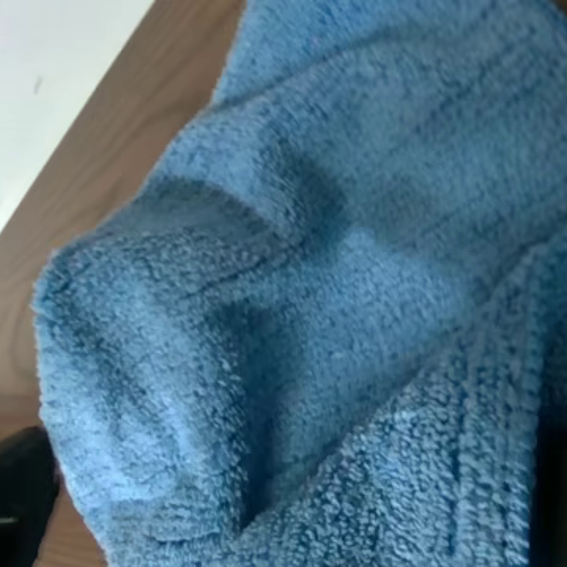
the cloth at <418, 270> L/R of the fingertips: Right.
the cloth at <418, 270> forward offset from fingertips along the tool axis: 39 millimetres.
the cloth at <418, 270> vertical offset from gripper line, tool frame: 23 millimetres up.
